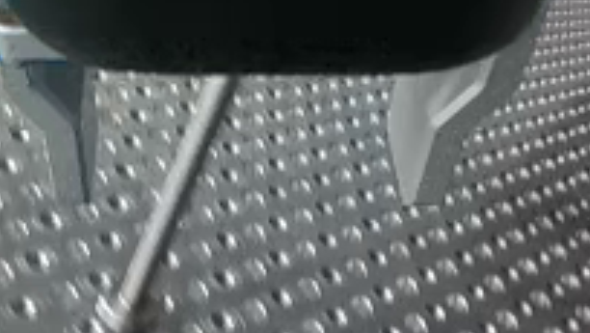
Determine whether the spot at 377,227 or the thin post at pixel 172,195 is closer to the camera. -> the thin post at pixel 172,195
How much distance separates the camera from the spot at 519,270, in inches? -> 14.8 in
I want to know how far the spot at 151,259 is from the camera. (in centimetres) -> 24.4 cm
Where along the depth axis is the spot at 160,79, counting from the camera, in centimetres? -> 37.6 cm
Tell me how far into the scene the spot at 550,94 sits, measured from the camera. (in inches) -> 22.2 in
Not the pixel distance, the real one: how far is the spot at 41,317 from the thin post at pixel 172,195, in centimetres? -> 5.3 cm
